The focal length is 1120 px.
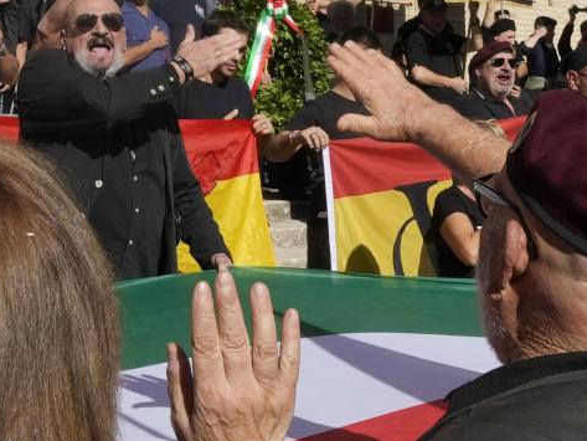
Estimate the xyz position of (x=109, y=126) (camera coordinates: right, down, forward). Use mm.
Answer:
(-797, -409, 4842)

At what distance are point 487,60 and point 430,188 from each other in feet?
3.26

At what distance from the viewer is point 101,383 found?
50.3 inches

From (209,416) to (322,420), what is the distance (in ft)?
6.36

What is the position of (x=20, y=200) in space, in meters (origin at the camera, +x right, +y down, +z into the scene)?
(-0.30, -0.02, 1.25)

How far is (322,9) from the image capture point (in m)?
12.3

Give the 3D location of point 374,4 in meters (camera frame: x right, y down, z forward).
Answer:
(1.09, -2.93, 15.19)

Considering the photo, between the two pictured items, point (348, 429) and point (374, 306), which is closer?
point (348, 429)

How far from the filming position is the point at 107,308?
1.31m

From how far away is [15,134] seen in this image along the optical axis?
6.53 metres

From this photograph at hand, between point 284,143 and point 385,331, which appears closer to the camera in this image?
point 385,331

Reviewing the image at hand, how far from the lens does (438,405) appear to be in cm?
351

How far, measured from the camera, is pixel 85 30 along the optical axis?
5.08 metres

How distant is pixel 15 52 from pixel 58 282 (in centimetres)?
764

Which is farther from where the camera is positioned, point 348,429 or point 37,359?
point 348,429

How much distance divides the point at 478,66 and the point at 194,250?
132 inches

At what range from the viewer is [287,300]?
478cm

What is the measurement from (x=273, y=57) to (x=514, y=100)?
7.96 feet

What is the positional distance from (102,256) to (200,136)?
21.1ft

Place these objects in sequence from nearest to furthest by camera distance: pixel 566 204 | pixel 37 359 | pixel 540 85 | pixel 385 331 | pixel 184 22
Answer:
pixel 37 359, pixel 566 204, pixel 385 331, pixel 184 22, pixel 540 85

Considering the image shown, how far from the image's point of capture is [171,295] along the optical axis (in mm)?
4733

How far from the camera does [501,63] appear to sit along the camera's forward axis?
7.79 m

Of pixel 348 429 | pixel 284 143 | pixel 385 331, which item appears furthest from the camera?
pixel 284 143
